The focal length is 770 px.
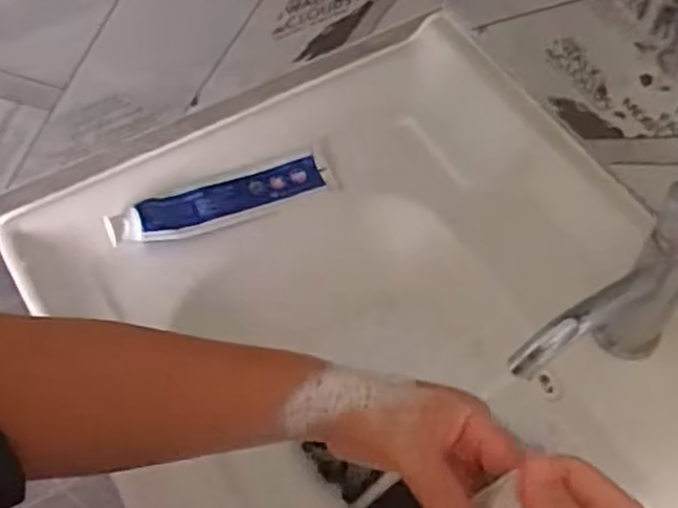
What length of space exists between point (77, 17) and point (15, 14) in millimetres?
43

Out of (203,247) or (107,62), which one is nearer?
(107,62)

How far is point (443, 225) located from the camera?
2.379ft

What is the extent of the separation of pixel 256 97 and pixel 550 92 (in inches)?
10.68

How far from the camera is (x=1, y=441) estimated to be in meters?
0.373

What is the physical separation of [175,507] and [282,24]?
1.362 feet

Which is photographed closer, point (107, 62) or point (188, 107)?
point (107, 62)

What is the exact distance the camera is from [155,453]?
41.5 centimetres

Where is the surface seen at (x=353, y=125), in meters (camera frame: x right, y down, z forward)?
(0.015, -0.129, 0.780)

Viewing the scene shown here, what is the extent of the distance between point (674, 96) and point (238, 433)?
0.404 m

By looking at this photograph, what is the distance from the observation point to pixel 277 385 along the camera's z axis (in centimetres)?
40.6

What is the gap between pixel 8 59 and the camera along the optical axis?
56.6 centimetres

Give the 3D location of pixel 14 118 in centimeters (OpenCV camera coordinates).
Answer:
(-25.3, -10.5, 61.0)

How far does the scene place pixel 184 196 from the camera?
0.701 m

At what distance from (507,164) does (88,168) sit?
0.379 meters

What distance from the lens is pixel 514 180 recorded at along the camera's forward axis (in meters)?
0.714

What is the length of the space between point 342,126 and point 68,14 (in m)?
0.297

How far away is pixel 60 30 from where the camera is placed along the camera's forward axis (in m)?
0.569

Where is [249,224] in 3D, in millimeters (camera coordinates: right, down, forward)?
(-81, -26, 705)

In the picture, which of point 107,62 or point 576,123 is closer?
point 107,62

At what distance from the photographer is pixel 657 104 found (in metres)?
0.593
